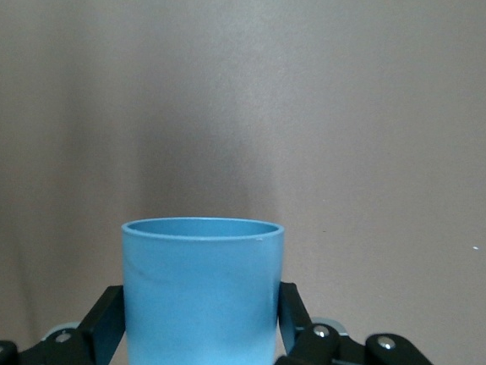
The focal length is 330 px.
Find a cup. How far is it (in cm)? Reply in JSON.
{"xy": [201, 275], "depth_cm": 12.4}
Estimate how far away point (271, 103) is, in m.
0.241
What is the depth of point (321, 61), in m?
0.246
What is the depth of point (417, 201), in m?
0.226
